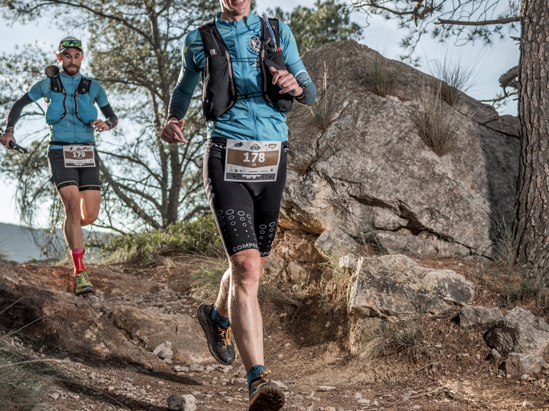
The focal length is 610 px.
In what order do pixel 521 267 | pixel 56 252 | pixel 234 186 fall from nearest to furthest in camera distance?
pixel 234 186 → pixel 521 267 → pixel 56 252

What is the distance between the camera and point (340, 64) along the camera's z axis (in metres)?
7.05

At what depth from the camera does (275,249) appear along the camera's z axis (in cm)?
666

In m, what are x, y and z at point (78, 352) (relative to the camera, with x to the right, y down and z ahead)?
(-1.56, 1.17, 4.77)

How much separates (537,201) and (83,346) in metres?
4.43

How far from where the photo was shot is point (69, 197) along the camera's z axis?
6.07 m

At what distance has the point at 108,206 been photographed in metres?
12.4

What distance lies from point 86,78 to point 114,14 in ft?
19.0

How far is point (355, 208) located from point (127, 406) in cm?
324

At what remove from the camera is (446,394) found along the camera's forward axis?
4.35m

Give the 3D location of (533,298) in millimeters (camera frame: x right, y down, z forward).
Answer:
(2167, 783, 5358)

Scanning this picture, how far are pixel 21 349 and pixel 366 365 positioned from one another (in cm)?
263

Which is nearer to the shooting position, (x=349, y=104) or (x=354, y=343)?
(x=354, y=343)

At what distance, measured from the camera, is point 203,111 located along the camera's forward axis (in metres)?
3.62

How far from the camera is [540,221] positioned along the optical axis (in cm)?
609

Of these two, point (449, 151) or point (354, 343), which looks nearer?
point (354, 343)

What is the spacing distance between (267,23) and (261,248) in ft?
4.52

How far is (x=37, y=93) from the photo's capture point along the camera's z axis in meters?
6.21

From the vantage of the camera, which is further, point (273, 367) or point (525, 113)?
point (525, 113)

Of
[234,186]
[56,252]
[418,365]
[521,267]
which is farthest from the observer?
[56,252]

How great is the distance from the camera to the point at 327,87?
22.5 feet

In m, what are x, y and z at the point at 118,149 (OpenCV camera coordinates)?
(-3.23, -1.17, 12.41)

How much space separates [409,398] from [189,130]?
8.23 meters
